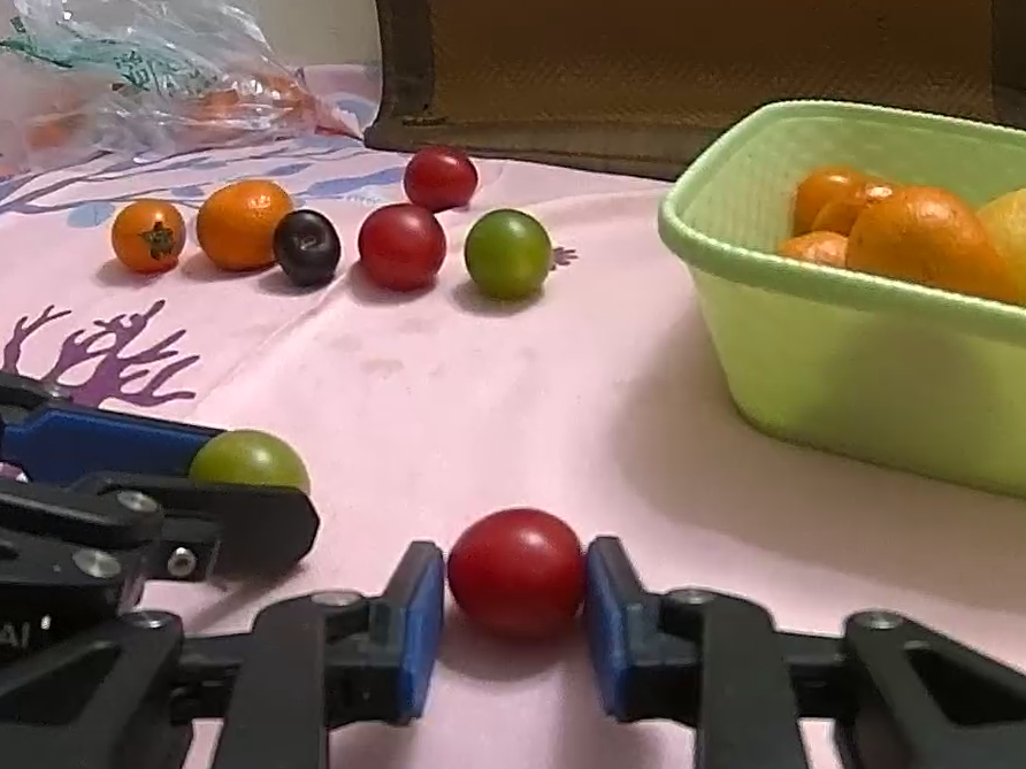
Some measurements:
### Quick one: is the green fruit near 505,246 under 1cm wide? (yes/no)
no

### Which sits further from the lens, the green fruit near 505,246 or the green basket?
green fruit

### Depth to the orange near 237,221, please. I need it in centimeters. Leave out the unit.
30.7

